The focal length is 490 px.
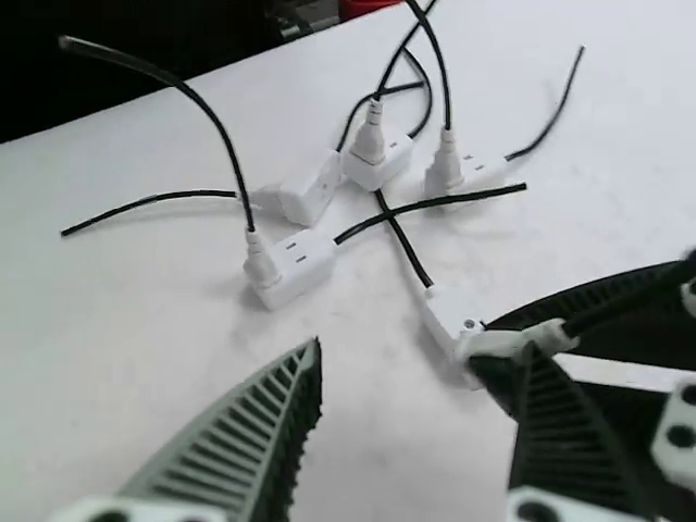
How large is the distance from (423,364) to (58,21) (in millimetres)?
445

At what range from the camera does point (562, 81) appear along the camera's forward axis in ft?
1.286

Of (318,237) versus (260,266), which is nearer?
(260,266)

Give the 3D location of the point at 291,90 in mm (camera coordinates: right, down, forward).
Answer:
(-48, -144, 416)

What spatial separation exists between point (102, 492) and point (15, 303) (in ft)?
0.475

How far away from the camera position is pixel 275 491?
0.087m

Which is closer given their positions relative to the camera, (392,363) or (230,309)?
(392,363)

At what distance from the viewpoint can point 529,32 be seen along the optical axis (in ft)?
1.423

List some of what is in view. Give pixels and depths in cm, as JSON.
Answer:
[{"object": "white plug", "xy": [510, 344], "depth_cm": 14.9}, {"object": "white outlet socket", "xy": [448, 320], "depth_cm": 25.8}, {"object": "white table", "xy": [132, 327], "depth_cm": 29.6}]

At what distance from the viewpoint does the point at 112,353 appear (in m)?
0.287

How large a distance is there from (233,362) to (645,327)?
0.208 metres

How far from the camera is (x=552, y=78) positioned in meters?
0.395

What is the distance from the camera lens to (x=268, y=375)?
10.9 cm

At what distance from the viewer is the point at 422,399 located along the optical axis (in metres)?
0.255

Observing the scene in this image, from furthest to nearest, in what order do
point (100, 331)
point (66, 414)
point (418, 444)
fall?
point (100, 331), point (66, 414), point (418, 444)

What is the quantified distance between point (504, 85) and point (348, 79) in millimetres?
127

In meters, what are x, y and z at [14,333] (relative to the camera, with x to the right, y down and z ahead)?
(-0.205, 0.044, 0.302)

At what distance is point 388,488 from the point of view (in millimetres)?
233
